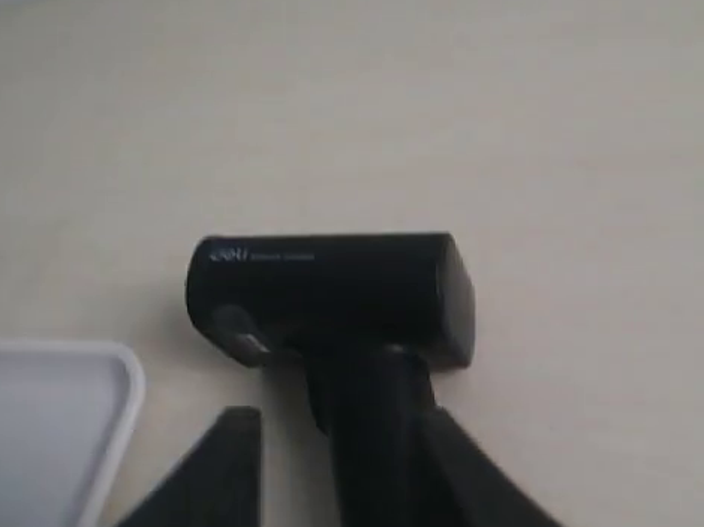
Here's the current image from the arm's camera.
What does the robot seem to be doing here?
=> It seems to be reaching for or gripping the black handheld device by its handle.
Okay, the point at [141, 264] versus the scanner at [334, 286]: which one's closer to the camera?
=> the scanner at [334, 286]
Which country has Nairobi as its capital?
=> Kenya
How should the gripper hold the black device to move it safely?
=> Grip it firmly around the handle and keep the fingers off the clear window on its head.
How do the point at [96, 192] and the point at [646, 309] compare, which is closer to the camera?
=> the point at [646, 309]
which one is more distant the point at [571, 17] or the point at [90, 463]
=> the point at [571, 17]
Report the depth value at the point at [638, 270].
=> 296 millimeters
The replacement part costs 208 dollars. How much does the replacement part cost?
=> 208 dollars
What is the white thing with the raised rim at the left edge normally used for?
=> Holding or carrying small items
